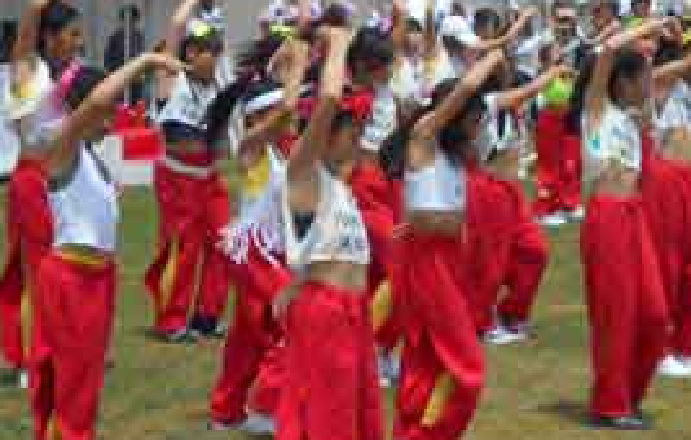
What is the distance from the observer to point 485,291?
1031cm

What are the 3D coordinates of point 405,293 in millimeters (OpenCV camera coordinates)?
(252, 313, 7764)

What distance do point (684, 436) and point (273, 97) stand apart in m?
2.63

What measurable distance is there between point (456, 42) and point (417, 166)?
8491mm

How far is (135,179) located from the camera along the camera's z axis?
69.6 ft

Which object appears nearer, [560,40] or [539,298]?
[539,298]

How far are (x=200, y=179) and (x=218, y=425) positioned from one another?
2203mm

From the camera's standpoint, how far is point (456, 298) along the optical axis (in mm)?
7586

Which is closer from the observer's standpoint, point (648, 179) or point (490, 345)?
point (648, 179)

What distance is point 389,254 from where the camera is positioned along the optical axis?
9038 mm

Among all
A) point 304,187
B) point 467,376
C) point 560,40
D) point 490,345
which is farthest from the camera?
point 560,40

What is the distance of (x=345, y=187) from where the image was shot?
21.3 feet

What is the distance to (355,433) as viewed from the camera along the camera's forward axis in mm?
6162

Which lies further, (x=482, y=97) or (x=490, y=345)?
(x=490, y=345)

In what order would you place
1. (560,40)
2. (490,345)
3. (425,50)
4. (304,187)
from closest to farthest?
(304,187) < (490,345) < (425,50) < (560,40)

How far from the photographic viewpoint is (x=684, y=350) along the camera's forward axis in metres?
10.6

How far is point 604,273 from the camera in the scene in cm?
876

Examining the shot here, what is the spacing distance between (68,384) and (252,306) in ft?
5.96

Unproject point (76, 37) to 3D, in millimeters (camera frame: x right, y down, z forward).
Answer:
(-1251, -848, 8438)

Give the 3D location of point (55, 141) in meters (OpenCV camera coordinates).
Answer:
(-1.11, -0.30, 6.99)

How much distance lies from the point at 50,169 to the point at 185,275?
4.28 meters

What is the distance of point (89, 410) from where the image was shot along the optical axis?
7.20m

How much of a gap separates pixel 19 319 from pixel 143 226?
740 centimetres
